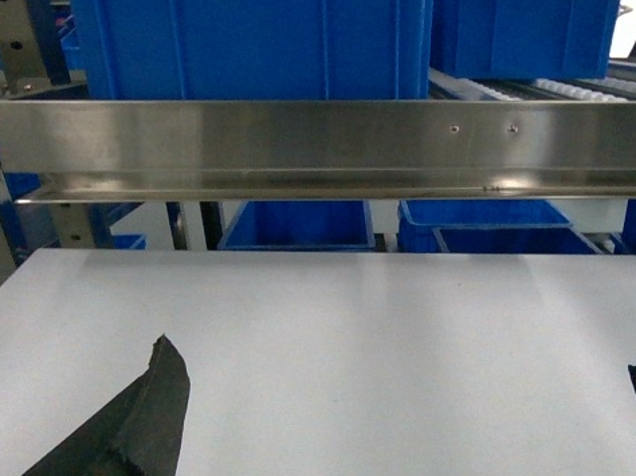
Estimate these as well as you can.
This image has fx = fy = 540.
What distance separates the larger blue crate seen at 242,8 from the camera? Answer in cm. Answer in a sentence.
The camera sees the larger blue crate seen at 242,8 at a depth of 49.6 cm.

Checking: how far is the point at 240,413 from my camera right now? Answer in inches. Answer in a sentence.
The point at 240,413 has a depth from the camera of 16.5 in.

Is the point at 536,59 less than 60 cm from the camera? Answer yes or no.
No

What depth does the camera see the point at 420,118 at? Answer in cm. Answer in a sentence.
The point at 420,118 is at a depth of 50.7 cm.

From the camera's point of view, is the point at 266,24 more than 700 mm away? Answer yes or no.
No

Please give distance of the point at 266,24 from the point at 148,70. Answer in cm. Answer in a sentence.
The vector from the point at 266,24 to the point at 148,70 has a length of 12.0 cm.

